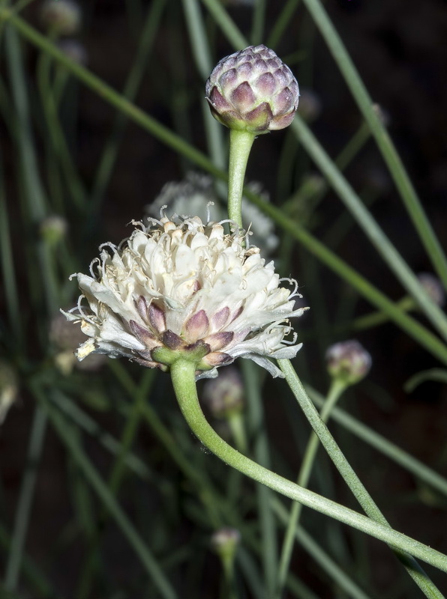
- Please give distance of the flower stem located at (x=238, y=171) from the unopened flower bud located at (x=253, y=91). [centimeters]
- 1.1 cm
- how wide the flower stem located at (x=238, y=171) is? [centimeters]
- 0.2 cm
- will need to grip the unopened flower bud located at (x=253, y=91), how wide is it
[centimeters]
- 1.2 cm
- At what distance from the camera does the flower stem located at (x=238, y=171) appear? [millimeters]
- 139 mm
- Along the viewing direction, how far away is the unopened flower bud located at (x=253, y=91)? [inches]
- 5.6 in
